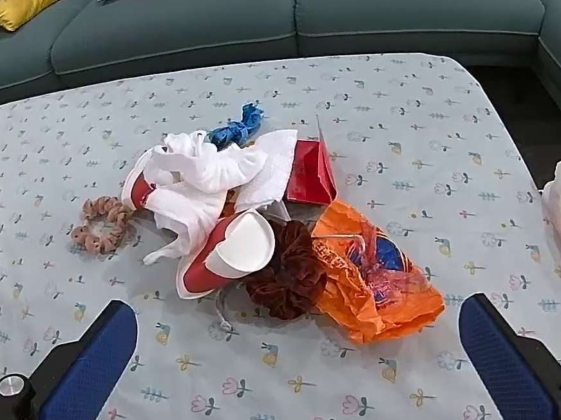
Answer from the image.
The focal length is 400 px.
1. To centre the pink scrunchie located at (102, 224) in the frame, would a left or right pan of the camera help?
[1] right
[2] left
[2] left
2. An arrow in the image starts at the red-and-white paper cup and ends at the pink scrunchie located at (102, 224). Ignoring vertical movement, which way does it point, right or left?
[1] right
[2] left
[2] left
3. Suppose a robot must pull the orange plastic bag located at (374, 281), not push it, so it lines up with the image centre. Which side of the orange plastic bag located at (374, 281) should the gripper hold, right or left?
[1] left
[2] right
[1] left
